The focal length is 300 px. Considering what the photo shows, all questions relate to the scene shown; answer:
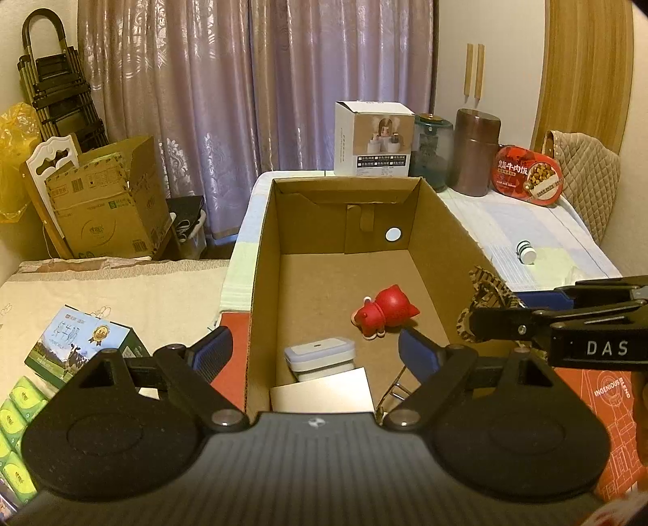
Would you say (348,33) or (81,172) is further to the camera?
(348,33)

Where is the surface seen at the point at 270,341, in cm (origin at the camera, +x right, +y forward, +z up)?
(-4.6, 29.0, -8.4)

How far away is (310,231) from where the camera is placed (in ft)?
1.465

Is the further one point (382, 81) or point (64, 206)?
point (382, 81)

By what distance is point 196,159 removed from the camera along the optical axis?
5.031 feet

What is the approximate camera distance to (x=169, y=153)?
1.470 m

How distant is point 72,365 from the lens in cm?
43.7

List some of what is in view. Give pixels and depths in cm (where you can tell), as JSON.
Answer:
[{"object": "red toy", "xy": [385, 312], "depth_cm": 33.9}, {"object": "cardboard box", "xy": [259, 291]}]

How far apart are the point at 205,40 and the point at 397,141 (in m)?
1.199

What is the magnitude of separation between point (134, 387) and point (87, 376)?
0.019 m

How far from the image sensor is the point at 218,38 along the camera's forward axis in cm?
111.6

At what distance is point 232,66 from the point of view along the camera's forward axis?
1222 mm

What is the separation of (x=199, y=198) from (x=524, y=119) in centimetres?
159.6

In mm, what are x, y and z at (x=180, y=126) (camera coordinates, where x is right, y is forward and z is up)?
(-723, 1380, 695)

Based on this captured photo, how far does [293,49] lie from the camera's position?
1.154 m

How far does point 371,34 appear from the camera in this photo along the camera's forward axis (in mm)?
1124

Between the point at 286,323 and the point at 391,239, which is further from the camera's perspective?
the point at 391,239

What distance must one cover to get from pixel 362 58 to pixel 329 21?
24.8 cm
